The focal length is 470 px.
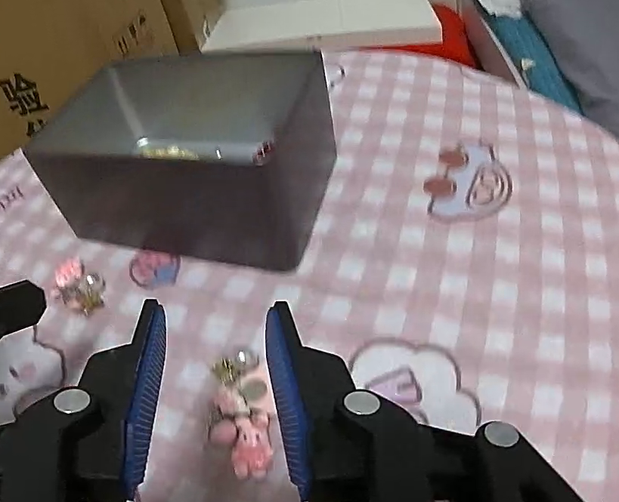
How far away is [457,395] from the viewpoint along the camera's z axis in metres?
0.170

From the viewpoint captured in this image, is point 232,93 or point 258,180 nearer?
point 258,180

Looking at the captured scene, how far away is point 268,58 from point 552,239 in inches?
6.86

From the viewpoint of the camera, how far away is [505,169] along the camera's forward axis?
24.6cm

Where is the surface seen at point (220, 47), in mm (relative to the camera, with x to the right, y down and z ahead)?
(-217, -525, 1111)

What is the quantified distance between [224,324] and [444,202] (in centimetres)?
12.5

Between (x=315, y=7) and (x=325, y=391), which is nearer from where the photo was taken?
(x=325, y=391)

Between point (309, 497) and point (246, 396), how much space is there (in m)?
0.108

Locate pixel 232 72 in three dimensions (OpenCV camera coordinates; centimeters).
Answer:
(-4.1, -10.0, 24.6)

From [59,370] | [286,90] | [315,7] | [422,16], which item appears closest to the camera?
[59,370]

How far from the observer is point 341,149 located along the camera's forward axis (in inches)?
10.77

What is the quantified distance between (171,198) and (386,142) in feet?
0.447

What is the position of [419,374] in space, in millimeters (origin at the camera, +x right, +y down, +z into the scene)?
(45, 49, 178)

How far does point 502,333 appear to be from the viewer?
0.603ft

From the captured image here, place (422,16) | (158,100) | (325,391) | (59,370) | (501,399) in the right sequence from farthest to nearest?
(422,16) > (158,100) > (59,370) > (501,399) > (325,391)

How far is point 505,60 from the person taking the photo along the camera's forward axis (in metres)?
0.890

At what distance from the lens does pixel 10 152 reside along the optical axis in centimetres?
91.2

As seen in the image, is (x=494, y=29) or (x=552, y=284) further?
(x=494, y=29)

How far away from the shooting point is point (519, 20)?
0.910 metres

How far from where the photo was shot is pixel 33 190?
0.290 metres

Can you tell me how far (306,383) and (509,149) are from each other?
0.219m

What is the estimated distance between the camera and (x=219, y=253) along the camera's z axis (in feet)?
0.727

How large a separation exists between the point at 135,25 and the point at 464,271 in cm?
87.7
